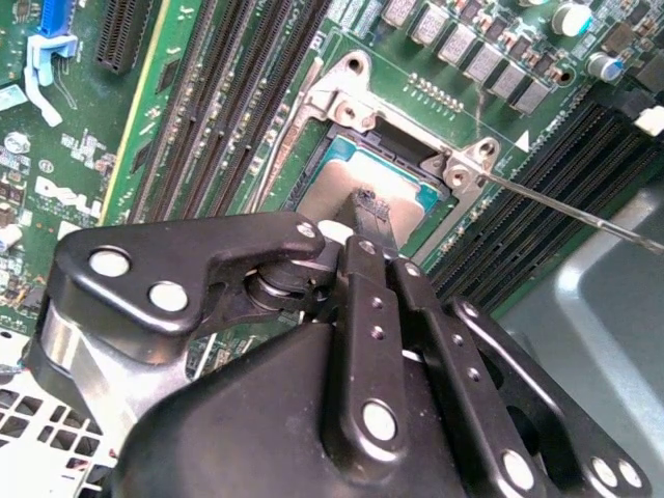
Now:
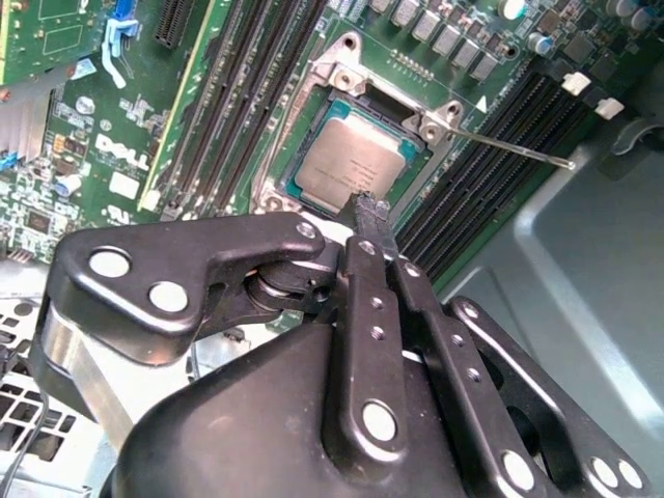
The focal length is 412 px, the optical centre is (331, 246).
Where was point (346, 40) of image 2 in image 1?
[350, 62]
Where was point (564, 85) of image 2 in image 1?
[639, 122]
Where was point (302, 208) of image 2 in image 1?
hidden
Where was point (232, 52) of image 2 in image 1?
[202, 77]
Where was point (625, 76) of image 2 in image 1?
out of view
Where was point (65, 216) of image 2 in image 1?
[7, 271]
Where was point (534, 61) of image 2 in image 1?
[596, 89]
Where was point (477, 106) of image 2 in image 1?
[517, 144]
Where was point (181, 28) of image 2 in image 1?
[132, 47]
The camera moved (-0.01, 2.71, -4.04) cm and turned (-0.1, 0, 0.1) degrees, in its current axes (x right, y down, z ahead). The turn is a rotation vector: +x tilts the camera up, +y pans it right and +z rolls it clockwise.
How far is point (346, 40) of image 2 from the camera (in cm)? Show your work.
In image 1: (350, 62)
Lens distortion: small
Corrected for the turn = (350, 62) rotated by (0.1, 0, -0.1) degrees = (350, 61)
Shift in y = 61 − 40 = 21 px
Pixels from centre = 61 − 246 = -185 px
Depth = (focal length × move down − pixels from centre × move ahead) ÷ shift = (412 × 2.71 − (-185) × (-4.04)) ÷ 21 = (1116.52 − 747.4) ÷ 21 = 369.12 ÷ 21 = 17.6 cm
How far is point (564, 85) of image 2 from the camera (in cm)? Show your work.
In image 1: (639, 122)
Lens distortion: small
Corrected for the turn = (639, 122) rotated by (0.1, 0, -0.1) degrees = (639, 121)
Shift in x = 639 − 564 = 75 px
Pixels from centre = 639 − 331 = 308 px
Depth = (focal length × move right − pixels from centre × move ahead) ÷ shift = (412 × (-0.01) − 308 × (-4.04)) ÷ 75 = (-4.12 − (-1244.32)) ÷ 75 = 1240.2 ÷ 75 = 16.5 cm
